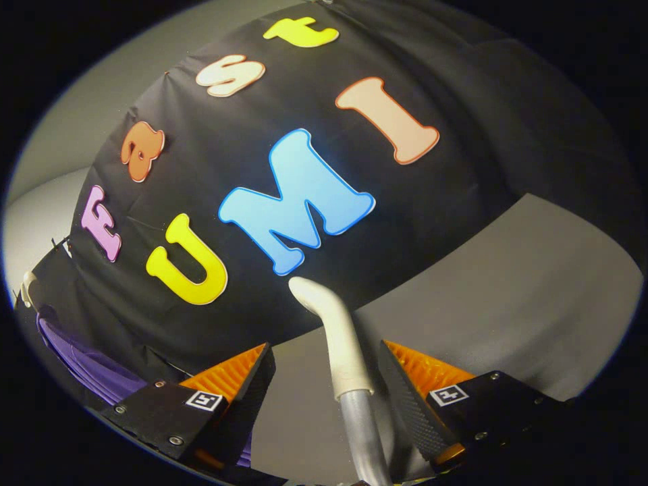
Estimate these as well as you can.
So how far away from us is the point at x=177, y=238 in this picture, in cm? 57.5 cm
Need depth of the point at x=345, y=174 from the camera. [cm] 50.5 cm
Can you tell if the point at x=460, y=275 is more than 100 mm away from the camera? yes
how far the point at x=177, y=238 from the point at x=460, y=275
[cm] 70.6 cm
